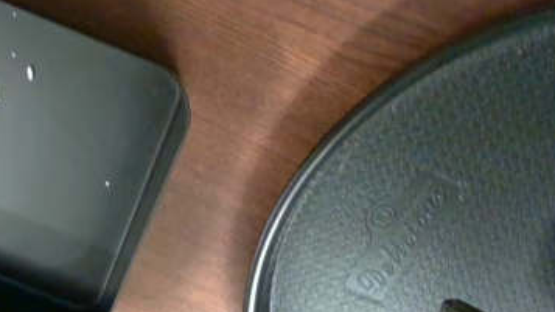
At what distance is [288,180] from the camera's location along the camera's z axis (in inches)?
11.25

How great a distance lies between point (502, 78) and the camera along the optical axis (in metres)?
0.269

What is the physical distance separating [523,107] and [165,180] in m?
0.187

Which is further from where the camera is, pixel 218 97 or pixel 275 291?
pixel 275 291

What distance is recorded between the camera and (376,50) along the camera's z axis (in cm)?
26.4

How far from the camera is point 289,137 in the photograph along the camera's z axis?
0.910 ft

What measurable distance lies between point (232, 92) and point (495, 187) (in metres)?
0.149

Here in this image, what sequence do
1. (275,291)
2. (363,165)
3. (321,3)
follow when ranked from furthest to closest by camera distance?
(275,291)
(363,165)
(321,3)

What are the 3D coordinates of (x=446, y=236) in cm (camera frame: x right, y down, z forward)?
(9.2, 4.5, 29.9)

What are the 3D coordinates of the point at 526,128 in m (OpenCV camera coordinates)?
(0.124, -0.014, 0.279)

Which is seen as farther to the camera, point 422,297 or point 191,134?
point 422,297

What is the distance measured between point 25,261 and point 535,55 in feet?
0.993

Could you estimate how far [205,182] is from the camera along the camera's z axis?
28.4 cm

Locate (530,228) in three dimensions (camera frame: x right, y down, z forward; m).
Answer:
(0.136, 0.040, 0.301)

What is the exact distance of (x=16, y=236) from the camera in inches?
11.29

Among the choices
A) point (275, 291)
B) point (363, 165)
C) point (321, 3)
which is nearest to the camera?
point (321, 3)

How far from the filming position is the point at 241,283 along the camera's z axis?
0.308m

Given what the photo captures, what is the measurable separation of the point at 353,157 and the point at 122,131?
126mm

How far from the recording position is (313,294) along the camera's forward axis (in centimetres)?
30.6

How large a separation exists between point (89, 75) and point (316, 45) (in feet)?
0.391

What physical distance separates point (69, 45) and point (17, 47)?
0.092ft

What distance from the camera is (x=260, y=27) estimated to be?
0.256 metres

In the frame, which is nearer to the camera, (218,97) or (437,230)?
(218,97)
